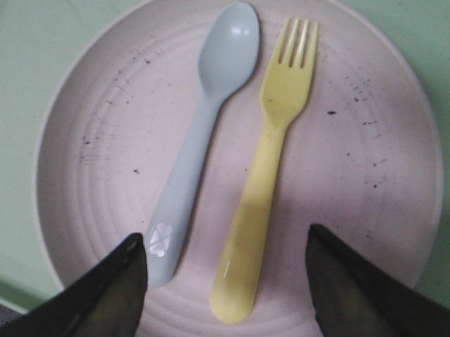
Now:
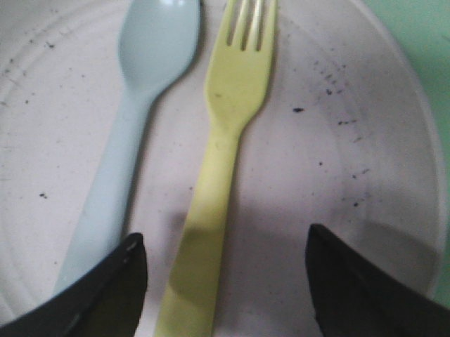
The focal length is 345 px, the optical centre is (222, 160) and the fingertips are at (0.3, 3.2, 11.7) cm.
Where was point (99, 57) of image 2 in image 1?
[182, 70]
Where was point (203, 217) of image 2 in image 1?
[255, 190]
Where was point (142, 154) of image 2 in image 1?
[211, 143]
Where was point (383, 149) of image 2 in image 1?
[397, 143]
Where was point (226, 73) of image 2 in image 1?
[277, 84]
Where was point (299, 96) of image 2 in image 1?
[332, 102]
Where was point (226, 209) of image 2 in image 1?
[273, 186]
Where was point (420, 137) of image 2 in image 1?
[425, 133]
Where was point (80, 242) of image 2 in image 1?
[163, 205]
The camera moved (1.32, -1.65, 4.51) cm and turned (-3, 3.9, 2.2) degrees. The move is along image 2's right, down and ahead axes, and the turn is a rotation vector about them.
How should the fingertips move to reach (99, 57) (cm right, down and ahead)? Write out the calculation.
In image 1: (182, 70)
Lens distortion: small
Without the rotation = (182, 70) rotated by (3, -3.9, -2.2) degrees = (153, 51)
Parallax in x = 153 − 99 = 54 px
Pixels from centre = 153 − 222 = -69 px
Depth = (focal length × move right − pixels from centre × move ahead) ÷ parallax = (345 × 1.32 − (-69) × 4.51) ÷ 54 = (455.4 − (-311.19)) ÷ 54 = 766.59 ÷ 54 = 14.2 cm
Right of the camera = (x − centre x) × depth ÷ focal length = (99 − 222) × 14.2 ÷ 345 = -5.1 cm
Down from the camera = (y − centre y) × depth ÷ focal length = (57 − 160) × 14.2 ÷ 345 = -4.2 cm
Offset = (right, down, depth) − fingertips = (-5.1, -4.2, 14.2) − (0.3, 3.2, 11.7) = (-5.4, -7.4, 2.5) cm
Between the fingers? no
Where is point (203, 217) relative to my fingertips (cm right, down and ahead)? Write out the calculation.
In image 1: (255, 190)
Lens distortion: small
Without the rotation = (255, 190) rotated by (3, -3.9, -2.2) degrees = (232, 171)
Parallax in y = 171 − 217 = -46 px
Pixels from centre = 171 − 160 = 11 px
Depth = (focal length × move down − pixels from centre × move ahead) ÷ parallax = (345 × (-1.65) − 11 × 4.51) ÷ (-46) = (-569.25 − 49.61) ÷ (-46) = -618.86 ÷ (-46) = 13.5 cm
Right of the camera = (x − centre x) × depth ÷ focal length = (203 − 222) × 13.5 ÷ 345 = -0.7 cm
Down from the camera = (y − centre y) × depth ÷ focal length = (217 − 160) × 13.5 ÷ 345 = 2.2 cm
Offset = (right, down, depth) − fingertips = (-0.7, 2.2, 13.5) − (0.3, 3.2, 11.7) = (-1.0, -1.0, 1.8) cm
Between the fingers? no
